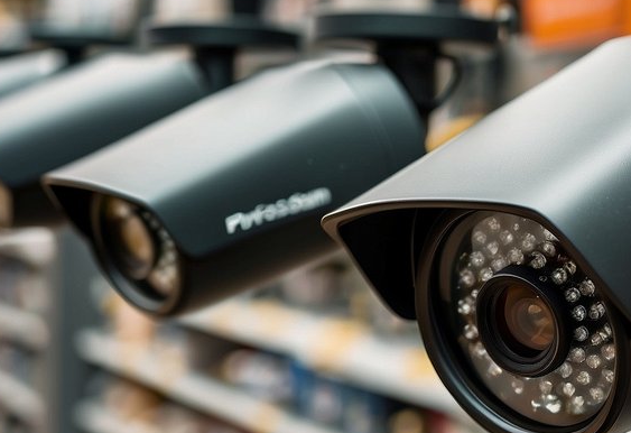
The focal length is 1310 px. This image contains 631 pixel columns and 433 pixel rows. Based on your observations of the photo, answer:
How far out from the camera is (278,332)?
9.97 feet

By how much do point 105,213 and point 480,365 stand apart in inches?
16.9

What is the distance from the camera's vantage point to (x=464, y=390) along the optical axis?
29.4 inches

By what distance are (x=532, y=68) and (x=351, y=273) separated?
2.34ft

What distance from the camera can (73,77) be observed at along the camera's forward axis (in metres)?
1.29

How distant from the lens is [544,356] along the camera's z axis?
2.29 ft

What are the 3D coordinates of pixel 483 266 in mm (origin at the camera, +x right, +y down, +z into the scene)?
(94, 28, 723)

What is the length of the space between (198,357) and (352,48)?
2.69 m

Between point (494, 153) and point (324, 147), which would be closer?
point (494, 153)

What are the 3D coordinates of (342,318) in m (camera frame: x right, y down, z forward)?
(0.06, 0.23, 2.99)

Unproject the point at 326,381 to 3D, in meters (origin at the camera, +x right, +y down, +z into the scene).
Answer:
(0.03, 0.39, 3.09)

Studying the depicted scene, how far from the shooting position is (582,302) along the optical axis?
668 millimetres

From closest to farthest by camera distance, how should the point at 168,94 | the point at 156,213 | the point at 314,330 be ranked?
the point at 156,213 → the point at 168,94 → the point at 314,330

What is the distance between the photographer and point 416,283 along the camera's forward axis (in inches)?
30.0

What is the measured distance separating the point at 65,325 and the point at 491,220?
3499 millimetres

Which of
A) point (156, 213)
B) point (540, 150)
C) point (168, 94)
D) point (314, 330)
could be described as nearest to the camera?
point (540, 150)

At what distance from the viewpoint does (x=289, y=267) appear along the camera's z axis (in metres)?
1.00

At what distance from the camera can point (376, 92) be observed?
998 mm

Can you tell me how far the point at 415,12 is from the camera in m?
1.01

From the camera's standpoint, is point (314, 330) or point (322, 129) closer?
point (322, 129)

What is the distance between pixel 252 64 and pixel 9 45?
466mm

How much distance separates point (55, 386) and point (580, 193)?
367 centimetres

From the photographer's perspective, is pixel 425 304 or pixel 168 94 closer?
pixel 425 304
